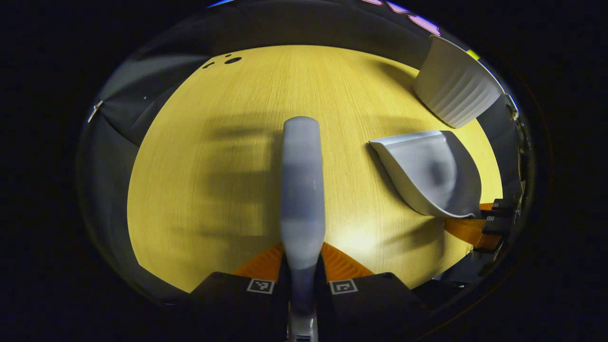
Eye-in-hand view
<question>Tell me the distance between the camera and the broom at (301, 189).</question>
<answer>0.107 meters</answer>
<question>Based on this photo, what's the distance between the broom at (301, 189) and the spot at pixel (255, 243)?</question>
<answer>0.107 meters</answer>
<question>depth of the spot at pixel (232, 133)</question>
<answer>0.198 meters</answer>
